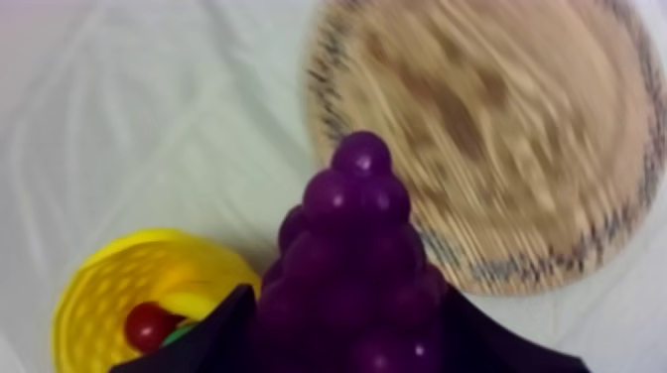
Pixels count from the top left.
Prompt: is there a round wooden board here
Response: yes

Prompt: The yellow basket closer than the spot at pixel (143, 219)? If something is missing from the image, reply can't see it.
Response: yes

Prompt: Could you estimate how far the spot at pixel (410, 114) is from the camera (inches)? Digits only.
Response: 11.9

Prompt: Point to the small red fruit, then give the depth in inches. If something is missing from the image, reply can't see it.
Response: (147, 324), 11.5 in

